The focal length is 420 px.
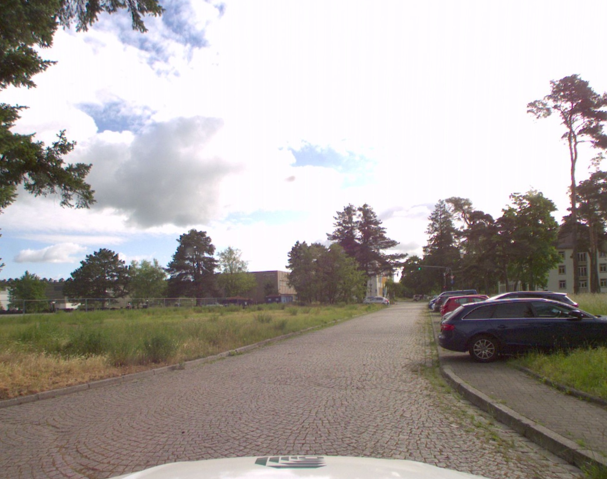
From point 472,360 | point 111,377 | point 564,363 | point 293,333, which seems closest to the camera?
point 564,363

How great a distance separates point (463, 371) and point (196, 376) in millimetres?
5417

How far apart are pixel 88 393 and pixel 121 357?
2574 mm

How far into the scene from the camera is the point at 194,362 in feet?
35.1

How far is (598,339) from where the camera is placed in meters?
9.04

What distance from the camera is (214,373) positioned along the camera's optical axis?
343 inches

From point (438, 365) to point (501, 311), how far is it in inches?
76.6

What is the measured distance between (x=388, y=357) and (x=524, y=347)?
10.2 ft

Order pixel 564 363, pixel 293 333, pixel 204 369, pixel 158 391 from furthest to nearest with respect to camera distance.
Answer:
pixel 293 333 → pixel 204 369 → pixel 564 363 → pixel 158 391

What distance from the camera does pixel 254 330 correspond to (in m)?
16.6

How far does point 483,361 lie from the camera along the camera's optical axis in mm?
9607

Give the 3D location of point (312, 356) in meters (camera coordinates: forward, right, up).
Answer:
(11.06, 0.22, -3.13)

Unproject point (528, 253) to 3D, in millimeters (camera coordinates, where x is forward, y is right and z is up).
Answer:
(64061, 33102, -2369)

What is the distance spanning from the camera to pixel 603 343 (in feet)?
25.1

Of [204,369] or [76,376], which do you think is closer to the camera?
[76,376]

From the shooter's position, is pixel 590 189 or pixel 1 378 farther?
pixel 590 189

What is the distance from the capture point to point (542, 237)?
69471 millimetres

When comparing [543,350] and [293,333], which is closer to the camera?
[543,350]

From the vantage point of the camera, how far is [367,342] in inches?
553

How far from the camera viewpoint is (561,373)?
6.98 meters

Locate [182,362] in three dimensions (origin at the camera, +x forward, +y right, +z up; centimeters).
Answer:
(1006, -302, -304)

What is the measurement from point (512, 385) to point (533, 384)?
13.1 inches

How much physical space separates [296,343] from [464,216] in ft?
242
